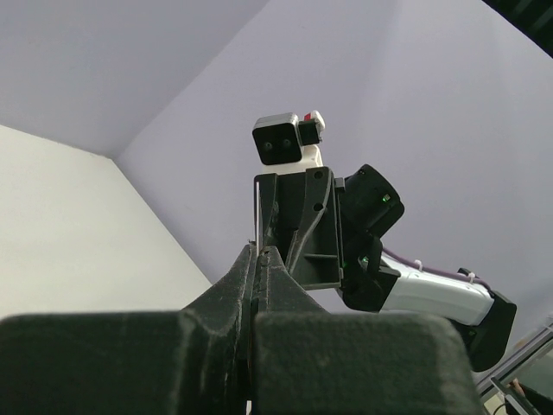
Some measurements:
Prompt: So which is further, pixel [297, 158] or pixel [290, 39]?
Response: pixel [290, 39]

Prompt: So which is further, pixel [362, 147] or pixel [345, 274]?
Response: pixel [362, 147]

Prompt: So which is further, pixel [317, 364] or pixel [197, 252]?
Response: pixel [197, 252]

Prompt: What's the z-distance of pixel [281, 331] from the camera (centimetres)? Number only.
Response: 3.3

